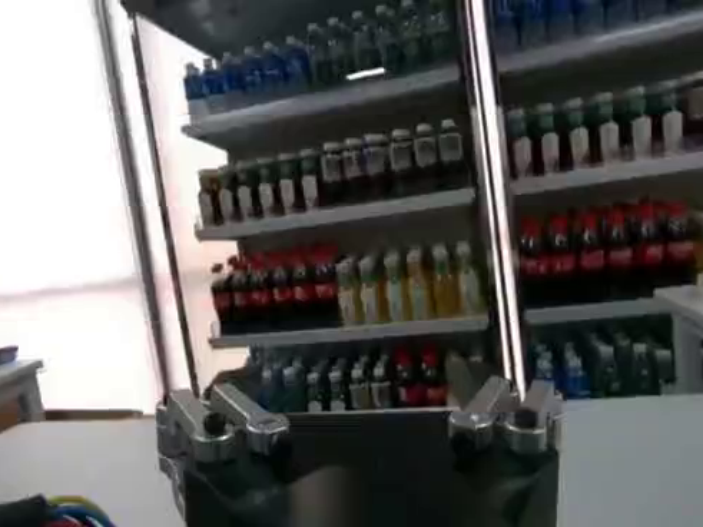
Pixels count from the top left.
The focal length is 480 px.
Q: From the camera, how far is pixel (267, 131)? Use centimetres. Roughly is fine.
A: Maybe 164 centimetres.
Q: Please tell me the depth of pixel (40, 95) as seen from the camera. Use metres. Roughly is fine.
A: About 2.36 metres from the camera.
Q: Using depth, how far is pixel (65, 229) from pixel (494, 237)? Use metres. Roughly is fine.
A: They're about 2.23 metres apart.
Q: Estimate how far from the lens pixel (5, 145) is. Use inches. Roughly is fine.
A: Around 96 inches.
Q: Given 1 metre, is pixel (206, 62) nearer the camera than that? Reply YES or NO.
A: NO
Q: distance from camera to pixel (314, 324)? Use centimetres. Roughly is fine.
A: Somewhere near 147 centimetres.
